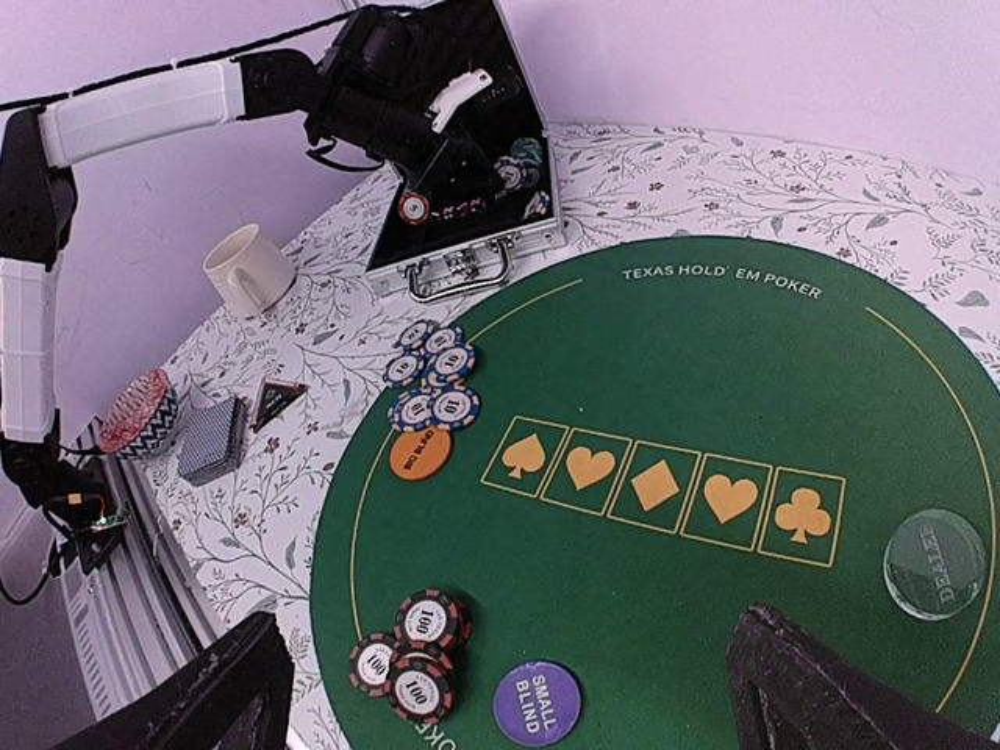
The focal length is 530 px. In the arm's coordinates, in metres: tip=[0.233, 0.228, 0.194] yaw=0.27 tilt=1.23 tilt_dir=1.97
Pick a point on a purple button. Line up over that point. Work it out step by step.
Purple button: at (536, 702)
Where the gripper would land: (635, 722)
Gap right in the picture ~ -0.048 m
Gap up in the picture ~ 0.016 m
Picture right, in the arm's axes = (cos(yaw), sin(yaw)) = (cos(0.27), sin(0.27)) = (0.964, 0.267)
Picture up, in the arm's axes = (-sin(yaw), cos(yaw)) = (-0.267, 0.964)
Move = gap right * picture right + gap up * picture up = -0.048 * (0.964, 0.267) + 0.016 * (-0.267, 0.964) = (-0.051, 0.003) m
New position = tip + move = (0.233, 0.228) + (-0.051, 0.003) = (0.182, 0.231) m
Length of the move = sqrt((-0.051)**2 + 0.003**2) = 0.051 m
Lined up before moving (within 0.02 m)? 0.051 >= 0.02, so no
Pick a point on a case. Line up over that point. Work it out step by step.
Case: at (460, 257)
Where the gripper would land: (635, 722)
Gap right in the picture ~ -0.096 m
Gap up in the picture ~ 0.401 m
Picture right, in the arm's axes = (cos(yaw), sin(yaw)) = (cos(0.27), sin(0.27)) = (0.964, 0.267)
Picture up, in the arm's axes = (-sin(yaw), cos(yaw)) = (-0.267, 0.964)
Move = gap right * picture right + gap up * picture up = -0.096 * (0.964, 0.267) + 0.401 * (-0.267, 0.964) = (-0.200, 0.361) m
New position = tip + move = (0.233, 0.228) + (-0.200, 0.361) = (0.033, 0.589) m
Length of the move = sqrt((-0.200)**2 + 0.361**2) = 0.413 m
Lined up before moving (within 0.02 m)? 0.413 >= 0.02, so no
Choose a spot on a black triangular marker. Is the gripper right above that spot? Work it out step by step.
Black triangular marker: at (275, 397)
Where the gripper would land: (635, 722)
Gap right in the picture ~ -0.294 m
Gap up in the picture ~ 0.295 m
Picture right, in the arm's axes = (cos(yaw), sin(yaw)) = (cos(0.27), sin(0.27)) = (0.964, 0.267)
Picture up, in the arm's axes = (-sin(yaw), cos(yaw)) = (-0.267, 0.964)
Move = gap right * picture right + gap up * picture up = -0.294 * (0.964, 0.267) + 0.295 * (-0.267, 0.964) = (-0.362, 0.206) m
New position = tip + move = (0.233, 0.228) + (-0.362, 0.206) = (-0.129, 0.434) m
Length of the move = sqrt((-0.362)**2 + 0.206**2) = 0.417 m
Lined up (within 0.02 m)? 0.417 >= 0.02, so no
